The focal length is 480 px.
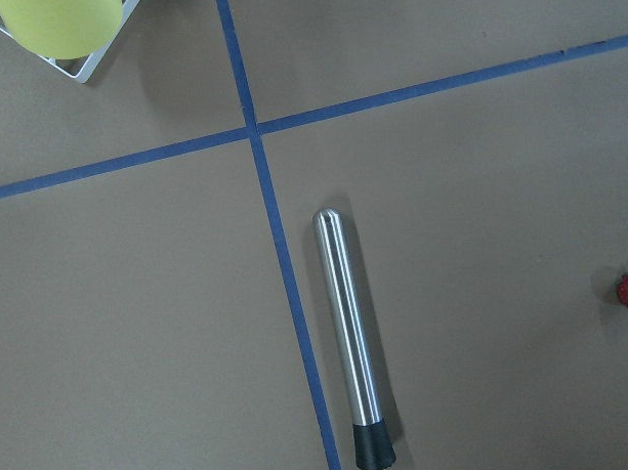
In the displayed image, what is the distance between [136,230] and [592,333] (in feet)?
1.27

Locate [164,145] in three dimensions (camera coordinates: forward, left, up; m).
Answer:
(0.395, 0.124, 0.074)

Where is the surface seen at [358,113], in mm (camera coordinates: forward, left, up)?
(396, -36, 101)

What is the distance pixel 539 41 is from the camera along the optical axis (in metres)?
0.40

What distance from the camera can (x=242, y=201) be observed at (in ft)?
1.30

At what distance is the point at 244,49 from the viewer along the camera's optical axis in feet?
1.30

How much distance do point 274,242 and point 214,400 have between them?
141 millimetres

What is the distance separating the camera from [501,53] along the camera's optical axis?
39.7 centimetres

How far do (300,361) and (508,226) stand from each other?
20.6 centimetres

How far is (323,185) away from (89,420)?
0.28 m

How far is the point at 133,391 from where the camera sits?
0.40m

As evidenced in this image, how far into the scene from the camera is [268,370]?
396 millimetres

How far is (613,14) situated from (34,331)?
550mm

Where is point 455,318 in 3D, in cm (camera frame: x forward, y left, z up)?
(39.7, -11.7, -7.0)

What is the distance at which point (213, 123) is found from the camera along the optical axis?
0.40m

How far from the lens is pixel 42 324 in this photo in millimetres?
395

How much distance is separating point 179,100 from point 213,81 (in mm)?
32

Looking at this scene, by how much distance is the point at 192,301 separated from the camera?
396 millimetres
